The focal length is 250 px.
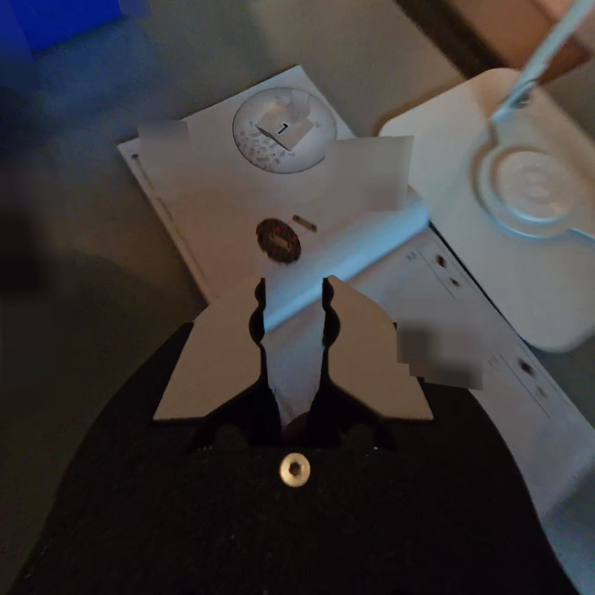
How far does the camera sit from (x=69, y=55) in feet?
0.745

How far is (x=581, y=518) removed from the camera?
163 millimetres

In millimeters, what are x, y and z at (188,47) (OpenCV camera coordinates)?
(-102, -234, 234)

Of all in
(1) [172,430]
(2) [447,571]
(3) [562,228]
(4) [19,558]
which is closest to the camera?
(2) [447,571]

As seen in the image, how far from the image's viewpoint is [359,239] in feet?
0.624

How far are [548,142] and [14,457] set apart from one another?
18.50 inches

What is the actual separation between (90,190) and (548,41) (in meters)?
0.344

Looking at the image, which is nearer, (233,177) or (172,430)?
(172,430)

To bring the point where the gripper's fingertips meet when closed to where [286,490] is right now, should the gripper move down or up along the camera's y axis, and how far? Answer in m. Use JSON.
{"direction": "down", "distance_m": 0.046}

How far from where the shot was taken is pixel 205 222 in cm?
19.8

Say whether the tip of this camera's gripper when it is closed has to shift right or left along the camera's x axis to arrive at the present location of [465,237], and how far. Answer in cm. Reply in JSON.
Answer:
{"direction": "right", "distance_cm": 13.6}

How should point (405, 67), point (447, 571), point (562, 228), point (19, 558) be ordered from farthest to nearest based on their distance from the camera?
point (405, 67), point (562, 228), point (19, 558), point (447, 571)

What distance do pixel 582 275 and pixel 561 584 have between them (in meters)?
0.249

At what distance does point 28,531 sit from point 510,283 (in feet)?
1.197

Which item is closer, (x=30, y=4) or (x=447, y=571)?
(x=447, y=571)

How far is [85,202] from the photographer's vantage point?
0.198 meters

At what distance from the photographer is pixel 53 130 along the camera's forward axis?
0.211m

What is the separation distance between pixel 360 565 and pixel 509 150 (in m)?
0.295

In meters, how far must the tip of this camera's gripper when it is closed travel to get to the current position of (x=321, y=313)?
0.052

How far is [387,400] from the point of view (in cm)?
6.7

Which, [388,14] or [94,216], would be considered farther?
[388,14]

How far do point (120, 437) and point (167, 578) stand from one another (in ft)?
0.103

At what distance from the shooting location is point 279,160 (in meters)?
0.212

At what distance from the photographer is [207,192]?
8.00 inches

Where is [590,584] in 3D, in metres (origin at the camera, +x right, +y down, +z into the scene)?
(0.183, 0.179, 0.156)

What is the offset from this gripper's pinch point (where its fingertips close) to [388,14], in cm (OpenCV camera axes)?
(9.3, -27.4, 10.8)

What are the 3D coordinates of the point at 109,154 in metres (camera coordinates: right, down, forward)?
(-0.156, -0.119, 0.208)
